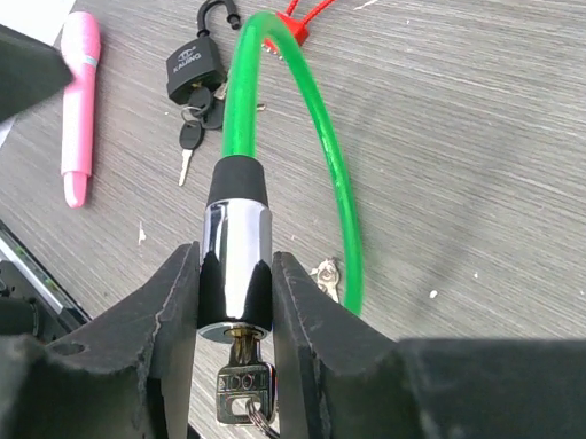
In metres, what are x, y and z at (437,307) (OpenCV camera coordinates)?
(0.093, 0.057, 0.334)

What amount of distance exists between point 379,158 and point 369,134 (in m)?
0.021

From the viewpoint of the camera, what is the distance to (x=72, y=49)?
53.9cm

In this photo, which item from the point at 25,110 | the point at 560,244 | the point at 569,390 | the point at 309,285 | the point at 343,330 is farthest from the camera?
the point at 560,244

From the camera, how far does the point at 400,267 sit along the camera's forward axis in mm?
351

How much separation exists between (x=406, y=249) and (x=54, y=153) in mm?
444

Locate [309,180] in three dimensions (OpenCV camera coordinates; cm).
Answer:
(1.2, -3.2, 40.0)

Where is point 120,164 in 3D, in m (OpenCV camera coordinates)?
(-0.184, -0.059, 0.514)

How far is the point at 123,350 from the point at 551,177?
12.23 inches

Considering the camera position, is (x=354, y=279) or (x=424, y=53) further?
(x=424, y=53)

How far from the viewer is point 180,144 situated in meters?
0.477

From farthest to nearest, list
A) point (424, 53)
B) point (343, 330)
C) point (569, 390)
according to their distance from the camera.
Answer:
1. point (424, 53)
2. point (343, 330)
3. point (569, 390)

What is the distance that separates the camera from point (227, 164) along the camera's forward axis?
158mm

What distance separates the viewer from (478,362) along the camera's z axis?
0.035 meters

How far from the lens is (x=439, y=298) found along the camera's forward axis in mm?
335

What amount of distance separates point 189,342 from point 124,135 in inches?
17.92

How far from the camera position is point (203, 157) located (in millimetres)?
460

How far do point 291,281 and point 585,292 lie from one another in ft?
0.820

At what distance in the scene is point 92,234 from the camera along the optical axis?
1.677 feet

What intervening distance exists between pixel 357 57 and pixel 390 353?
0.392 metres

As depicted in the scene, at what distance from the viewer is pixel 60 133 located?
0.579 m

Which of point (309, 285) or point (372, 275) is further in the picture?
point (372, 275)
